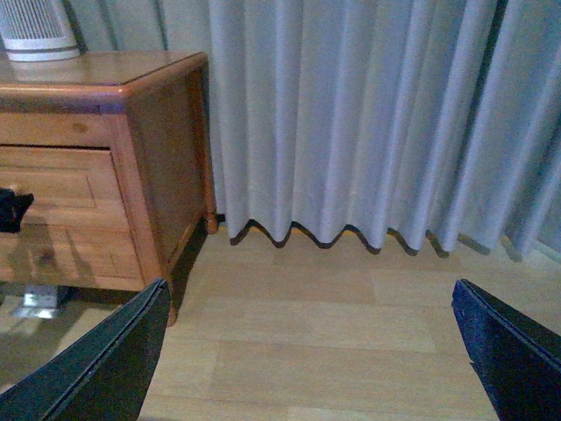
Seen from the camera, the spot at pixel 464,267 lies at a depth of 0.943 m.
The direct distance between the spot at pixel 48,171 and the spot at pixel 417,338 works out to 0.763 m.
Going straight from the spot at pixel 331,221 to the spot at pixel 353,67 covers 0.383 m.
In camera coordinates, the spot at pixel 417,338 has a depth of 0.744 m.
